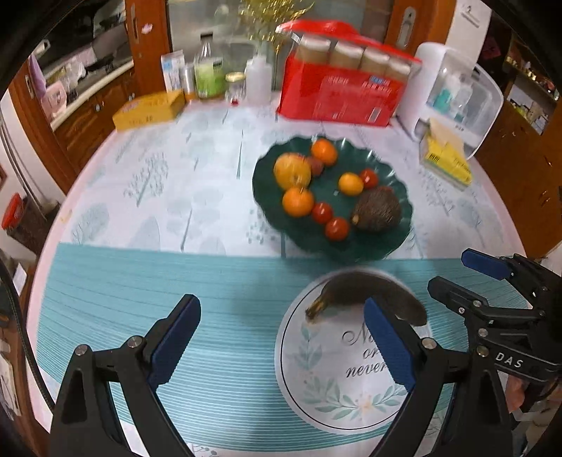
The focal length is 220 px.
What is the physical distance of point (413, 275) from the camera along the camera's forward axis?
0.256 m

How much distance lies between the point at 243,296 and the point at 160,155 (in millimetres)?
309

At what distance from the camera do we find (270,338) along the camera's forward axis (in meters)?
0.210

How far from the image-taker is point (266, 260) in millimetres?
255

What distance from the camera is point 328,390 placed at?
0.600ft

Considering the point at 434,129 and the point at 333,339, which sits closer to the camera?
the point at 333,339

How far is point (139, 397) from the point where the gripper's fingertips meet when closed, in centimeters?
9.9

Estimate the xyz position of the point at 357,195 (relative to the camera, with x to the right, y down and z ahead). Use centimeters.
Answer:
(11.4, -6.3, 29.7)

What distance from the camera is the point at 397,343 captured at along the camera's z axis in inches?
2.89

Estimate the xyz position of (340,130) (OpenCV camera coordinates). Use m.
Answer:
(0.132, -0.235, 0.419)

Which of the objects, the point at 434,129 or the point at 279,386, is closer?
the point at 279,386

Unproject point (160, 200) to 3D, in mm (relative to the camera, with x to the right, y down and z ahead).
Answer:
(-182, -57, 290)

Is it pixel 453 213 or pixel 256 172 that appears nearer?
pixel 256 172

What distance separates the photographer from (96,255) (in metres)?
0.234

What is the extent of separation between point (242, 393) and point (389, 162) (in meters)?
0.451

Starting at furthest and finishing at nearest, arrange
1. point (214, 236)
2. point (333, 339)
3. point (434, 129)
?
point (434, 129) → point (214, 236) → point (333, 339)

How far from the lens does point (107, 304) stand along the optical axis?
0.203 m

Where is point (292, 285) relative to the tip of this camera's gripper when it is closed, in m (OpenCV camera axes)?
(0.015, 0.019, 0.111)

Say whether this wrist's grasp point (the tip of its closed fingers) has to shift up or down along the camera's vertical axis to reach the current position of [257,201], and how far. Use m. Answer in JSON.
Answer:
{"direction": "up", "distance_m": 0.080}

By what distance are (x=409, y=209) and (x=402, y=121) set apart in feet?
1.177

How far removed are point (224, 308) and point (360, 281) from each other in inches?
5.91

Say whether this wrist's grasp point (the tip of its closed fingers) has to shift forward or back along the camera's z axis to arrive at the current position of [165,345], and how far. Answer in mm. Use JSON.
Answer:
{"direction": "back", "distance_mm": 59}

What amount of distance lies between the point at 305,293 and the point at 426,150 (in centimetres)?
41.4

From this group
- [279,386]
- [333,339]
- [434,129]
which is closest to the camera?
[279,386]

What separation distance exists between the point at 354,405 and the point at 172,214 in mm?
335

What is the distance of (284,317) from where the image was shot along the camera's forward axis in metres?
0.222

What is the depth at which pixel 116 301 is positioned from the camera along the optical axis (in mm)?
208
